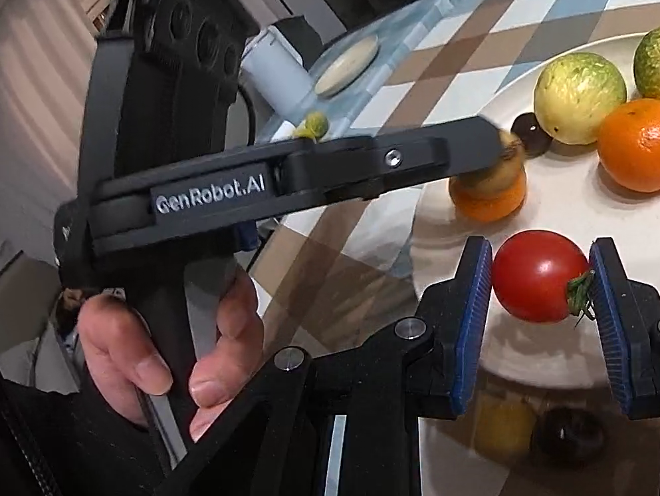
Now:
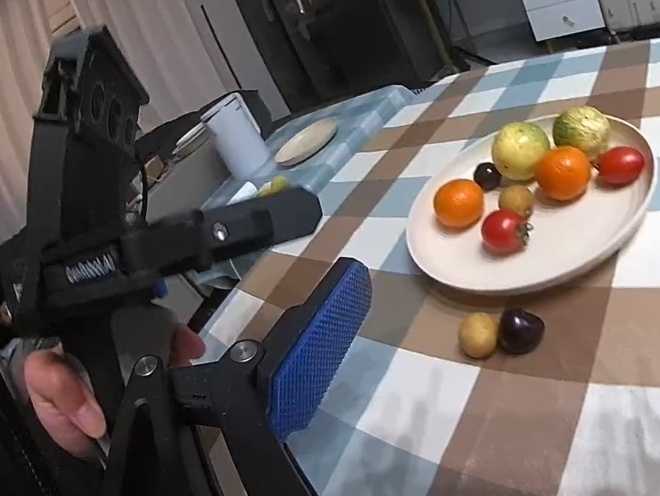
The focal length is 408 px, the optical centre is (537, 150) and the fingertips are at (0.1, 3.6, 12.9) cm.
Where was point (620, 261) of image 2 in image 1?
out of view
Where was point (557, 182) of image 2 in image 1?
[639, 165]
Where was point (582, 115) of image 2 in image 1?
out of view
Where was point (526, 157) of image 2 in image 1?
[587, 114]
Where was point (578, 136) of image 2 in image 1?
out of view
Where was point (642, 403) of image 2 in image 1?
out of view
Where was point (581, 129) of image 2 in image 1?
out of view
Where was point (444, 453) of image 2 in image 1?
out of view
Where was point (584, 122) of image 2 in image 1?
out of view
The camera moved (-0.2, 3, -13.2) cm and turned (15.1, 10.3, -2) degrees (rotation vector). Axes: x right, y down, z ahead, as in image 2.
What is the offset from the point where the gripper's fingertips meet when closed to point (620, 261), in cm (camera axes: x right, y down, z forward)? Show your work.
In image 1: out of view, so can't triangulate
Depth by eye ≈ 25.8 cm
Right of the camera ≈ 5.4 cm
Down from the camera ≈ 7.3 cm
Offset = (right, down, depth) - fingertips = (5.4, 7.3, 25.8) - (0.1, 3.6, 12.9) = (5.3, 3.7, 12.9) cm
Would the fingertips close on that exact spot? no
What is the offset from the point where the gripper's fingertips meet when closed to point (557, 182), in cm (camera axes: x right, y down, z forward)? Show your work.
In image 1: (639, 165)
Lens distortion: small
Without the rotation = (639, 165) rotated by (-15.1, -10.3, 2) degrees = (564, 277)
Disparity in y = 277 - 182 = 95 px
Pixels from centre = 277 - 150 = 127 px
Depth = (focal length × move down - pixels from centre × move ahead) / disparity = (408 × 3 - 127 × (-13.2)) / 95 = (1224 - (-1676.4)) / 95 = 2900.4 / 95 = 30.5 cm
Right of the camera = (x - centre x) × depth / focal length = (557 - 537) × 30.5 / 408 = 1.5 cm
Down from the camera = (y - centre y) × depth / focal length = (182 - 150) × 30.5 / 408 = 2.4 cm
Offset = (right, down, depth) - fingertips = (1.5, 2.4, 30.5) - (0.1, 3.6, 12.9) = (1.4, -1.2, 17.6) cm
Would the fingertips close on that exact spot? no
